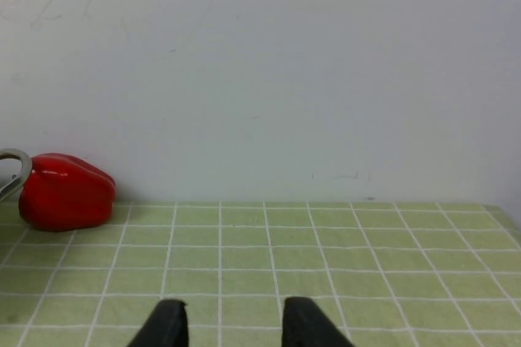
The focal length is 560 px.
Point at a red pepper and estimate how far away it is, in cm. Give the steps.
Position in the image: (68, 194)
Endpoints: (59, 230), (76, 157)
Size in pixels = √((76 − 59)² + (230 − 157)²) = 75 px
True size ≈ 7.3 cm
Depth = focal length × true size / size in pixels = 560 × 7.3 / 75 = 54.5 cm
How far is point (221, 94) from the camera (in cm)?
56.7
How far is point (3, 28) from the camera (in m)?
0.538
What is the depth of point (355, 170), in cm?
60.4
